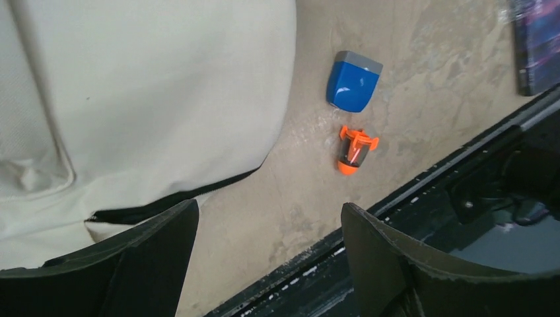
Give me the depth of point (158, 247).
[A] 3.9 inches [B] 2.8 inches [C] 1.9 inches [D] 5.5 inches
[A]
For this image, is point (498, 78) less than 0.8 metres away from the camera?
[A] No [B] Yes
[B]
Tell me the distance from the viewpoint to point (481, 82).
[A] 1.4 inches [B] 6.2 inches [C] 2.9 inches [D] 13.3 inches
[D]
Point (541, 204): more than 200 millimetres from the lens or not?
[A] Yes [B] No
[A]
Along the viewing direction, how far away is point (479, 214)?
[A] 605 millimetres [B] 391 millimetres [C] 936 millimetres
[B]
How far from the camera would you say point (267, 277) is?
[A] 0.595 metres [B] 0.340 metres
[B]
